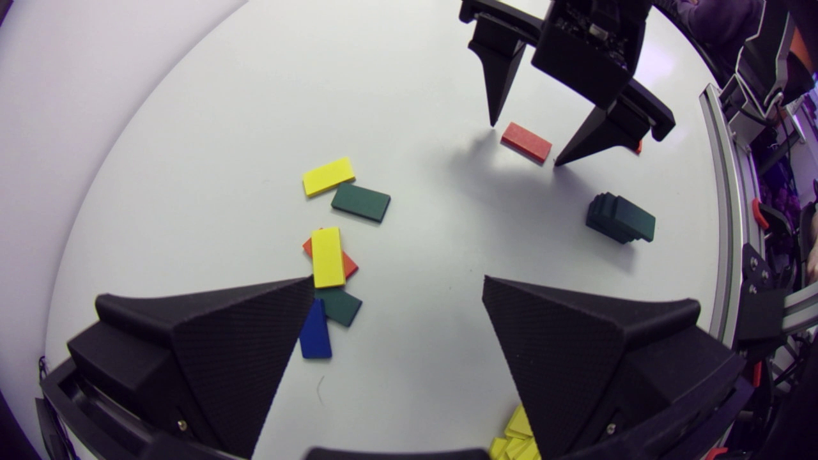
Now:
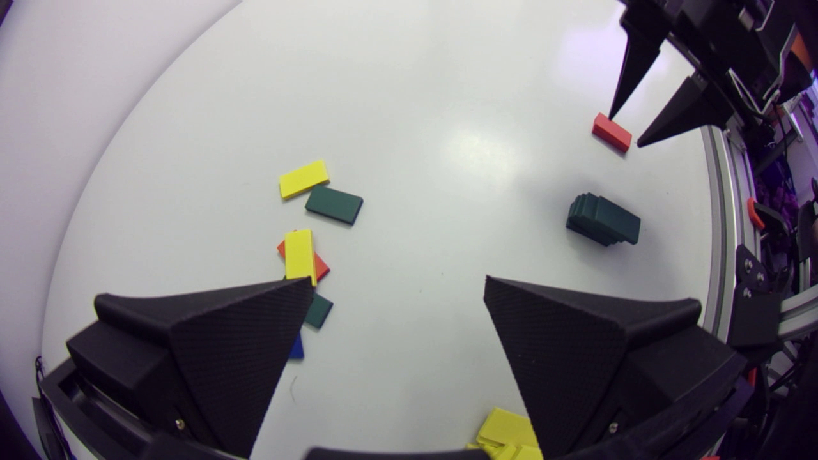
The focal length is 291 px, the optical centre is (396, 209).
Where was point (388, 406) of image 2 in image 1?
[417, 403]
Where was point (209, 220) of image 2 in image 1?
[228, 218]
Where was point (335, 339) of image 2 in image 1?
[364, 338]
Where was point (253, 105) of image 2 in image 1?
[271, 102]
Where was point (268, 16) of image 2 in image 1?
[282, 14]
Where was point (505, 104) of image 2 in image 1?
[525, 105]
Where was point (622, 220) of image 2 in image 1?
[639, 218]
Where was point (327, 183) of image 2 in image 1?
[353, 180]
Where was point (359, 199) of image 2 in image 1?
[387, 197]
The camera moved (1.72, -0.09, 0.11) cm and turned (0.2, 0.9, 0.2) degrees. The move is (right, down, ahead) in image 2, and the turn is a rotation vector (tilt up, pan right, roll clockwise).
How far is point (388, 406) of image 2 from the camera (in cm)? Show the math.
In image 1: (417, 403)
Lens distortion: too large to triangulate
Estimated depth ≈ 15.9 cm
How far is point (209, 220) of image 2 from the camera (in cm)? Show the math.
In image 1: (228, 218)
Lens distortion: too large to triangulate
Estimated depth ≈ 22.8 cm
